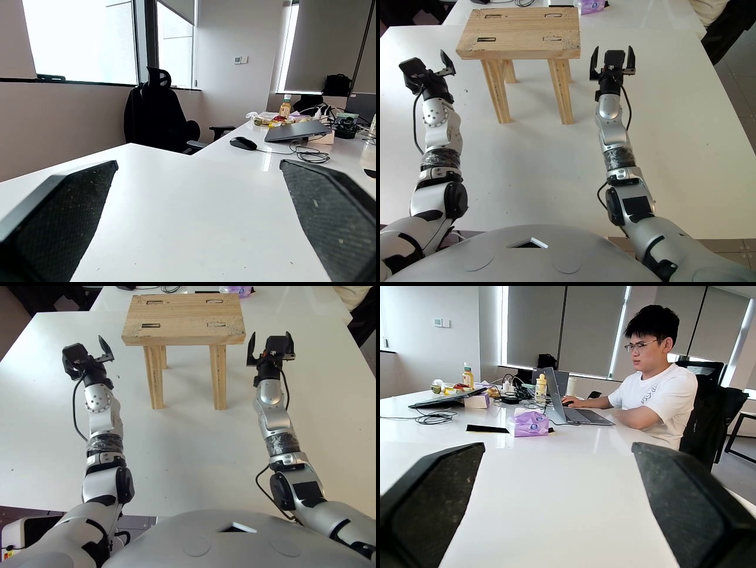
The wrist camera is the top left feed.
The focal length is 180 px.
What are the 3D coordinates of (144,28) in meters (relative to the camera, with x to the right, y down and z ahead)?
(-0.450, -1.100, 1.595)

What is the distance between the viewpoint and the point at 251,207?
319 millimetres

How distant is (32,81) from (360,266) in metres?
1.229

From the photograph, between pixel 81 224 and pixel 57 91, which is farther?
pixel 57 91

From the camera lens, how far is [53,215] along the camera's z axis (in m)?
0.055

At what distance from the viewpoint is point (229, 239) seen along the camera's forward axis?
246 millimetres

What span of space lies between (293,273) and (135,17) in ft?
6.579

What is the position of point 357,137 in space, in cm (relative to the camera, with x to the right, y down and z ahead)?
(84.0, -7.9, 92.2)

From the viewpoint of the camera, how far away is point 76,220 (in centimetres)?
6.5

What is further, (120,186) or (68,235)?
(120,186)

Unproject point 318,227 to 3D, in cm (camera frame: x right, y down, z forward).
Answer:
(4.6, 2.8, 6.7)

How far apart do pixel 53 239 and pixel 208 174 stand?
0.385m

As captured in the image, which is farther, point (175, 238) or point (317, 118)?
point (317, 118)

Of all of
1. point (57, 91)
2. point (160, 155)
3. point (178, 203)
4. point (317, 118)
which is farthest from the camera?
point (317, 118)

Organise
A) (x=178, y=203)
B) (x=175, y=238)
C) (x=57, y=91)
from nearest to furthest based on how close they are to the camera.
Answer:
(x=175, y=238) < (x=178, y=203) < (x=57, y=91)

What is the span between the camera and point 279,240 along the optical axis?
0.814 feet

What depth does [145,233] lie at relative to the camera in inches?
9.82

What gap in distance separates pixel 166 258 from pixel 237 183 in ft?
0.752

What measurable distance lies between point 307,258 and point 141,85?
1.238 metres

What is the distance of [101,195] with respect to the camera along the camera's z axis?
3.19 inches

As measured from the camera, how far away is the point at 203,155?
22.10 inches

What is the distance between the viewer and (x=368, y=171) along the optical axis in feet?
1.622

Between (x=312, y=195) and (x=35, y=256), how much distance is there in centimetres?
9.3
